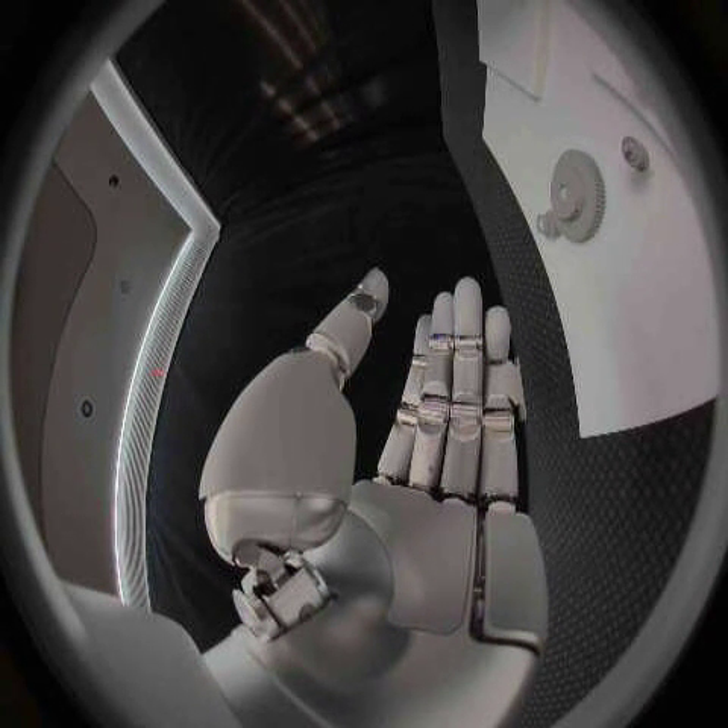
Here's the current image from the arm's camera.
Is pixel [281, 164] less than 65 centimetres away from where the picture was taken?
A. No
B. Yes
A.
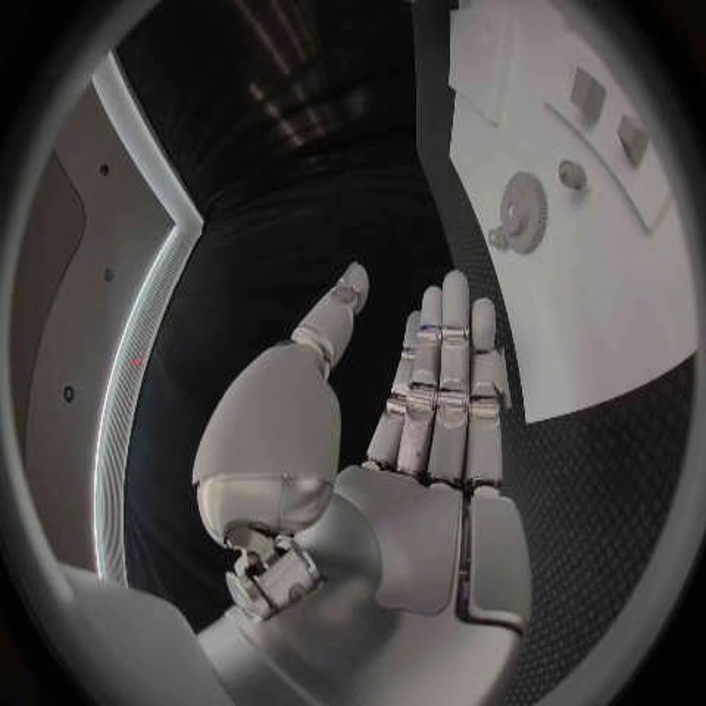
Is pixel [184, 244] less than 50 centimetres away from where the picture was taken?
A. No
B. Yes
A.
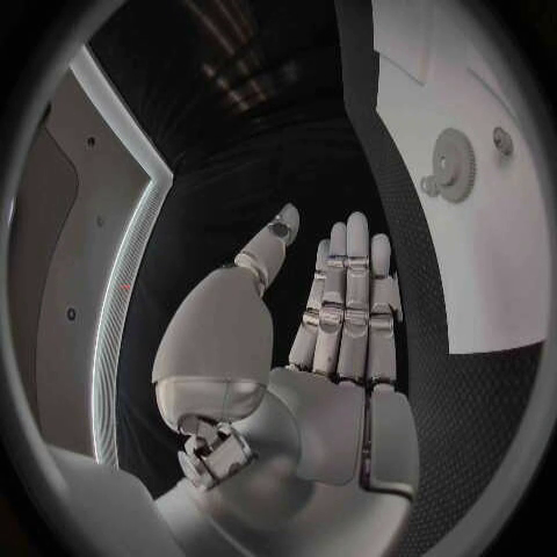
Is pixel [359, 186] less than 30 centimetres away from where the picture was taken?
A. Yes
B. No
B.
